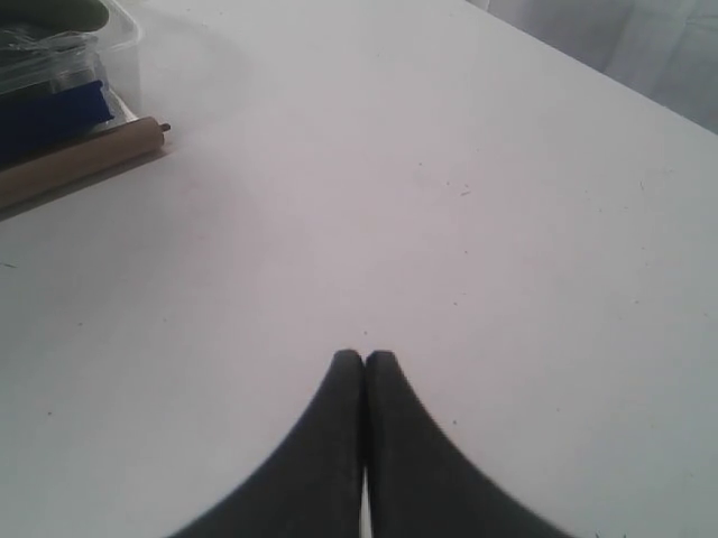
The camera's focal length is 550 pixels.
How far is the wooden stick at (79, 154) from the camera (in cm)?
37.2
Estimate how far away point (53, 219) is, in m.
0.369
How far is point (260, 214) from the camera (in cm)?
39.8
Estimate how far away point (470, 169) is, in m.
0.482
